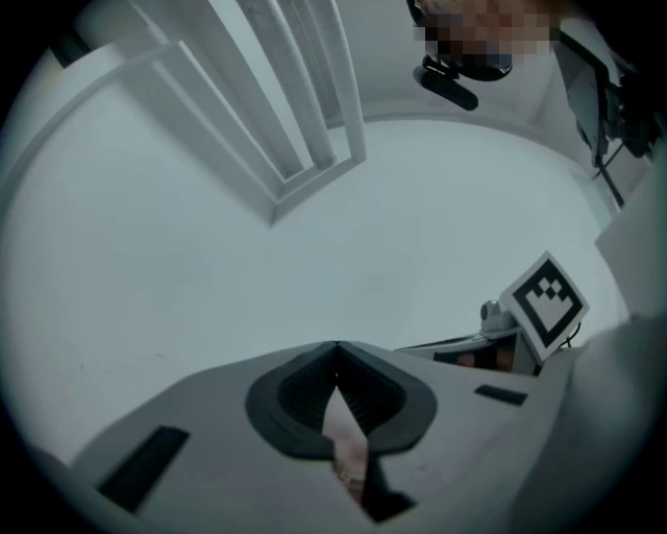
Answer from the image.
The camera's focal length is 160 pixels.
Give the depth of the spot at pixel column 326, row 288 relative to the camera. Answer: ~62.3 cm
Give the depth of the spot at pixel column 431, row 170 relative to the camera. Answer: ~67.4 cm
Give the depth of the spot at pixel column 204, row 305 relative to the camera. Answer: ~44.7 cm
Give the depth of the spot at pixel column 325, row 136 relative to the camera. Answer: ~69.8 cm
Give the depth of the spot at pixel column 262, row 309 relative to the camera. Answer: ~67.1 cm
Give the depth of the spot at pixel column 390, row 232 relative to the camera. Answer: ~62.9 cm
